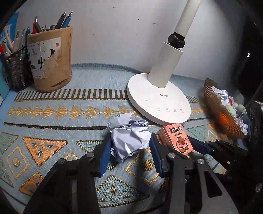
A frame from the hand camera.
point [123, 181] distance from viewpoint (centimetres)	10.1
straight-line distance the pale blue woven mat at [49, 118] to point [162, 100] (centimetres)	21.0
point [162, 100] depth (from camera) (centimetres)	19.5
3D distance between point [123, 181] and the plain white wall at [115, 33] (centimetres)	27.6
closer one (the pale blue woven mat at [49, 118], the plain white wall at [115, 33])	pale blue woven mat
camera depth of point [45, 99] (centimetres)	13.9
